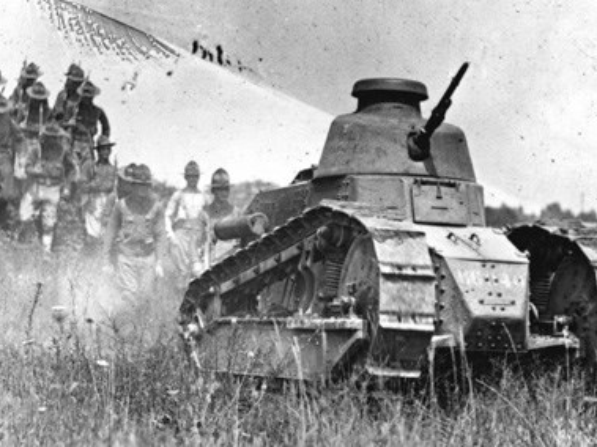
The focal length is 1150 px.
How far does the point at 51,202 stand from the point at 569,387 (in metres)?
10.9

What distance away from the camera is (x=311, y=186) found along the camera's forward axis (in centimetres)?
1028

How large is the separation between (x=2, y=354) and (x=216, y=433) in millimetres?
1787

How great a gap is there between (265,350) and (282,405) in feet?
7.97

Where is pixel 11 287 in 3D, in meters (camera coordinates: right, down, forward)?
(-2.86, 0.64, 11.43)

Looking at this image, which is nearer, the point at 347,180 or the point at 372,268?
the point at 372,268

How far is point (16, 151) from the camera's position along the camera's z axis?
16731 mm

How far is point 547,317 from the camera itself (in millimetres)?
9535

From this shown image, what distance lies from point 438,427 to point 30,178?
1112 cm

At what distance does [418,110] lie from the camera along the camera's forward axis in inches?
403

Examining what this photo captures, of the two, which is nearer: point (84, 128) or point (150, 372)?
point (150, 372)

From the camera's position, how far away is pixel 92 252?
16.3 meters

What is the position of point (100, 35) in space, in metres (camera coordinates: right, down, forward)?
(-1.39, -1.32, 8.03)

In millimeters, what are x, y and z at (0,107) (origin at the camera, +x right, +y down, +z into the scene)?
(-4273, -1662, 16429)

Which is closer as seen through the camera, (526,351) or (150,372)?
(150,372)

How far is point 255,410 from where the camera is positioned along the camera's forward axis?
6.84 metres

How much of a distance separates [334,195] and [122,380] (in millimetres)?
3709

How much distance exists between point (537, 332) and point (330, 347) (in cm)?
233

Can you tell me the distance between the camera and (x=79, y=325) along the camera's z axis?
11.3 metres

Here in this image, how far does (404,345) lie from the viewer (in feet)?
24.9

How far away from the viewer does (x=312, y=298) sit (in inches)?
373

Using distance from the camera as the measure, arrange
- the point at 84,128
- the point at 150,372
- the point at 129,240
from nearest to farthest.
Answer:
the point at 150,372
the point at 129,240
the point at 84,128

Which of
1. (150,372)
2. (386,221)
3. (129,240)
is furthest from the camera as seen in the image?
(129,240)
